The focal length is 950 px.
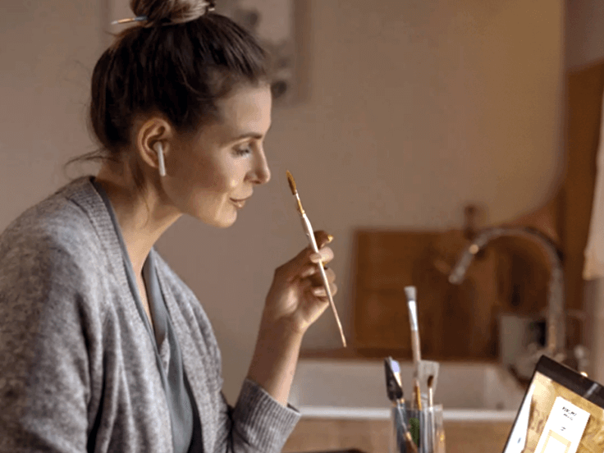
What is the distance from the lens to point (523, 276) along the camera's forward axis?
243 centimetres

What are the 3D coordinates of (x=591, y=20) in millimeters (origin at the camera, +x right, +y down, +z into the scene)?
(667, -475, 2190)

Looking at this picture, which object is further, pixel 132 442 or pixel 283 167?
pixel 283 167

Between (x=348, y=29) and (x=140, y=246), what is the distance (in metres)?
1.43

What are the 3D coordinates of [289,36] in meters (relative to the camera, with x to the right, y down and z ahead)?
(-0.03, -0.49, 2.44)

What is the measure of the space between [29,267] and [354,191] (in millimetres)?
1594

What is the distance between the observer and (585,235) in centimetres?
218

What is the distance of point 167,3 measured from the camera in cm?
113

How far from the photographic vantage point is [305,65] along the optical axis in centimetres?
246

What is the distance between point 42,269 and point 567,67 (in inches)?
71.0

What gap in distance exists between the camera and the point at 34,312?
932mm

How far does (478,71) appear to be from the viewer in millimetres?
2456

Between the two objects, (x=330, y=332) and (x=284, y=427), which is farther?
(x=330, y=332)

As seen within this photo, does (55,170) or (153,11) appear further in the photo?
(55,170)

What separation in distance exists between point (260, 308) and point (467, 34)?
0.89m

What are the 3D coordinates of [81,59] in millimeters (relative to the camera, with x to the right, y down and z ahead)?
(-580, -439, 2524)

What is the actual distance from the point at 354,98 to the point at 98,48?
0.69 meters

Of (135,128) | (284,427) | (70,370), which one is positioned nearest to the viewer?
(70,370)

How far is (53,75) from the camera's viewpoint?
2528 millimetres

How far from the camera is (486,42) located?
2.45m

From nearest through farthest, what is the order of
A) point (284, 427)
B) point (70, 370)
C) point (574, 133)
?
1. point (70, 370)
2. point (284, 427)
3. point (574, 133)

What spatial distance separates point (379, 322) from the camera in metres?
2.45

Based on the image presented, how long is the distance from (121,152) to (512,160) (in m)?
1.53
